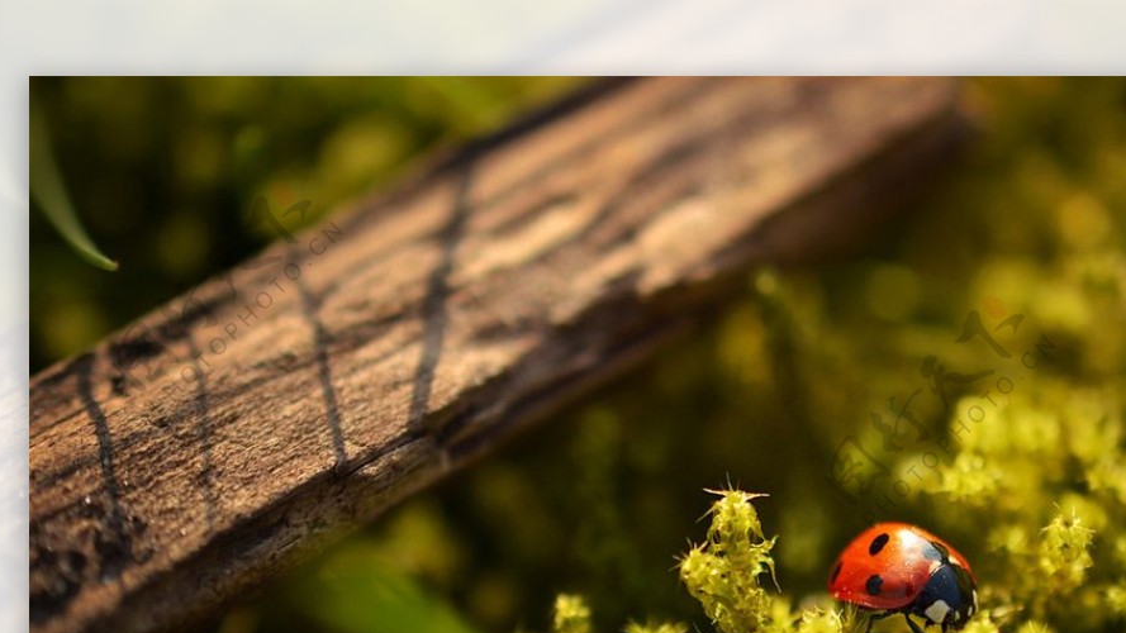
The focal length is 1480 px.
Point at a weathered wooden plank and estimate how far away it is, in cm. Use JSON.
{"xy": [424, 337], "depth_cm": 7.4}
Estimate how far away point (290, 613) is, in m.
0.080
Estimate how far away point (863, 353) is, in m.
0.090
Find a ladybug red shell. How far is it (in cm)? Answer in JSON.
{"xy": [906, 577], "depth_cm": 6.9}
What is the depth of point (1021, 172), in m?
0.095
